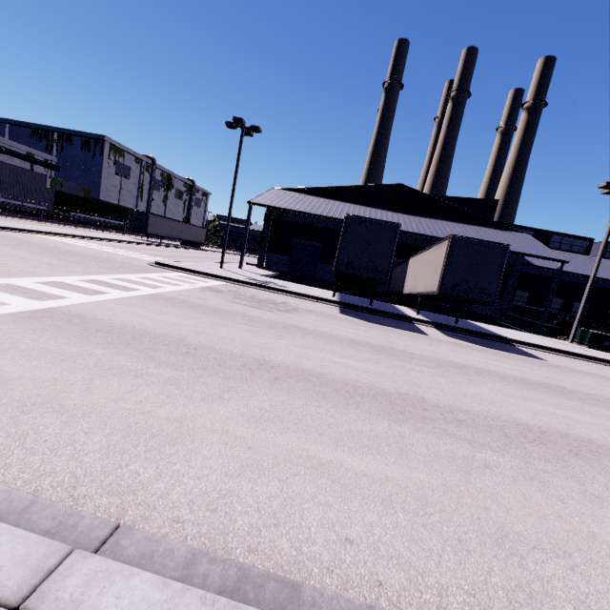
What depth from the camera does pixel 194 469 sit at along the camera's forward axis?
2.94 m

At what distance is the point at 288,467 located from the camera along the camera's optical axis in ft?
10.6

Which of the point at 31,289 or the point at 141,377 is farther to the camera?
the point at 31,289

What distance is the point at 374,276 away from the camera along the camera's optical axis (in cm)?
1434

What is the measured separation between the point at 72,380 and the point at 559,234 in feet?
151

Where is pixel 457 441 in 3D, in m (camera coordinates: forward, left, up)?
(4.51, -2.25, -2.02)

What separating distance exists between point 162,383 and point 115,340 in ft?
6.42

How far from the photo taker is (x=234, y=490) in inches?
110

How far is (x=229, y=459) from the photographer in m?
3.17

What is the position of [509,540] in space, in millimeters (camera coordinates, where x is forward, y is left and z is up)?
(2854, -1913, -2207)

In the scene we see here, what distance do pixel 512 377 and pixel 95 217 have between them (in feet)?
179

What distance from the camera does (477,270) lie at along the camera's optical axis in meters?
14.1

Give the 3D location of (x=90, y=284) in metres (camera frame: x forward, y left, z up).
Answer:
(9.83, 6.93, 0.66)

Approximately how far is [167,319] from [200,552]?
6359mm

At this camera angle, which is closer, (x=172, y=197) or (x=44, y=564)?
(x=44, y=564)

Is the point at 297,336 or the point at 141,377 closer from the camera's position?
the point at 141,377

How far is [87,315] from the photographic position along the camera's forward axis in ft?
22.1

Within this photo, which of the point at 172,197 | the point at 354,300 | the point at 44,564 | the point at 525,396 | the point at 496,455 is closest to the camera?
the point at 44,564

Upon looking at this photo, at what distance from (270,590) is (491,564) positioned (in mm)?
1918

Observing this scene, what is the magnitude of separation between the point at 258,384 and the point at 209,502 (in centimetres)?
249

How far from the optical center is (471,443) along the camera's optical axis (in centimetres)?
454

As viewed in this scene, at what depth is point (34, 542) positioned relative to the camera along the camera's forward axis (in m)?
1.75

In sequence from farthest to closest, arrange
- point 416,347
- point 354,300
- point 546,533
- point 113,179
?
1. point 113,179
2. point 354,300
3. point 416,347
4. point 546,533
